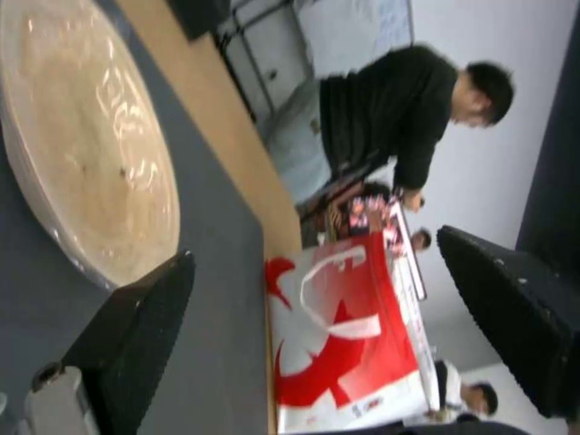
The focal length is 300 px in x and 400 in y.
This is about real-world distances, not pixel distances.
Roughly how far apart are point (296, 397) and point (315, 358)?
2.45 inches

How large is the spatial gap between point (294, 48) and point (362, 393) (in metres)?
2.386

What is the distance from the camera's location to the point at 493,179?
9.808ft

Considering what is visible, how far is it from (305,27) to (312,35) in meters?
0.073

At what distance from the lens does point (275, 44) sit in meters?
2.475

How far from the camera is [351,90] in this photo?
4.006 ft

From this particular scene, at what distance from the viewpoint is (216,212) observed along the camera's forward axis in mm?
505

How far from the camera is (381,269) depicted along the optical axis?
1.678 feet

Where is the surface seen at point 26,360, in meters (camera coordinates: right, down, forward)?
(-0.187, 0.072, 0.208)

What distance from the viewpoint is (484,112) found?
3.836 feet

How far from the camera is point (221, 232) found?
506 mm

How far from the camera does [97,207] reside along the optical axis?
25.8 cm

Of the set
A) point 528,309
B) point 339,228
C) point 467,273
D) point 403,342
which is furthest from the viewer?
point 339,228

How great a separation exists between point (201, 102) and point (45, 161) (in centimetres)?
36.8

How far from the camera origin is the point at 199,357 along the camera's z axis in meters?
0.373

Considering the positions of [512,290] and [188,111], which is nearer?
[512,290]

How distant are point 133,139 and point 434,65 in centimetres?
117.0

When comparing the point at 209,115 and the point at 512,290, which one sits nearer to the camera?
the point at 512,290

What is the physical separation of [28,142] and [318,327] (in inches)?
16.89

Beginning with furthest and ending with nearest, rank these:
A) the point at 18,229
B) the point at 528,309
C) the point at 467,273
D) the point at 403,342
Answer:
the point at 403,342 → the point at 18,229 → the point at 467,273 → the point at 528,309

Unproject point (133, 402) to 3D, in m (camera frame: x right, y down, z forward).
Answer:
(-0.041, 0.034, 0.076)

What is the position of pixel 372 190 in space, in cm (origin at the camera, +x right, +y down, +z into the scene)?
(48.7, -15.1, 180.3)

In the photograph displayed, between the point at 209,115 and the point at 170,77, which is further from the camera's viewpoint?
the point at 209,115
